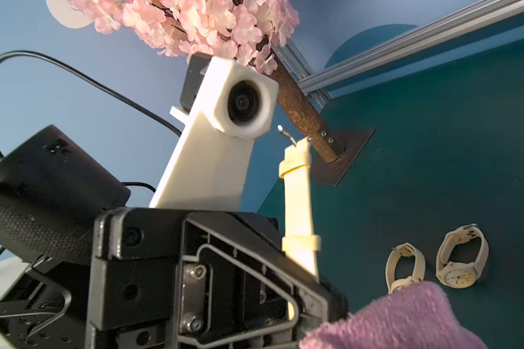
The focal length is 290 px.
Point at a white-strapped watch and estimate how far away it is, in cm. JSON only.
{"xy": [455, 274], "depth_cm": 30.2}
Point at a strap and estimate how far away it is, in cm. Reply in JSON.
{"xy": [403, 249], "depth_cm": 37.4}
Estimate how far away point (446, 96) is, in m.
0.53
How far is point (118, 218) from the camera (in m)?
0.12
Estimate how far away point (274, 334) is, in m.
0.11
